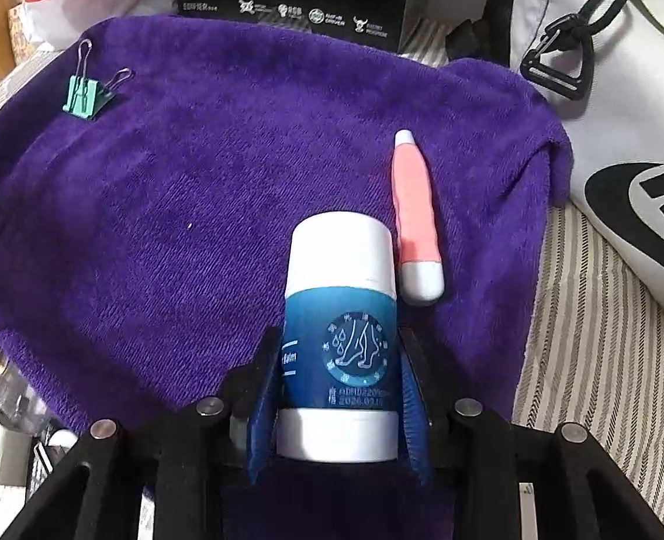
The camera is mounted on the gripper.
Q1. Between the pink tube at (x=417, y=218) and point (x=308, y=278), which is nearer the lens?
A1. point (x=308, y=278)

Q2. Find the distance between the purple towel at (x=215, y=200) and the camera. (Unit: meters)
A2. 0.156 m

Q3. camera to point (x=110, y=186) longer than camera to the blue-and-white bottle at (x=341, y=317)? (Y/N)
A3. Y

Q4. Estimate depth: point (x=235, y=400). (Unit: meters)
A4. 0.083 m

